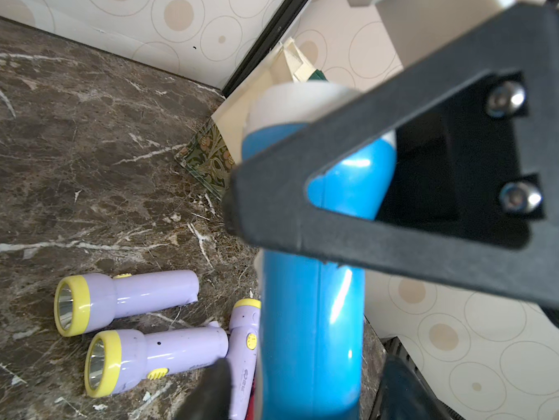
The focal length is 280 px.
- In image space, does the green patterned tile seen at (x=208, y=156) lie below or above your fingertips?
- In the picture, the green patterned tile seen at (x=208, y=156) is above the fingertips.
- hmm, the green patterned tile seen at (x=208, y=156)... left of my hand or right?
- The green patterned tile seen at (x=208, y=156)? left.
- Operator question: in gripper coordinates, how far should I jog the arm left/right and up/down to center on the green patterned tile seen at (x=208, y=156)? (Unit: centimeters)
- Shift 15.6 cm to the left and 3.5 cm down.
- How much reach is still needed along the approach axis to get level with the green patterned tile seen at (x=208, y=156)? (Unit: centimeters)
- 37.6 cm more.
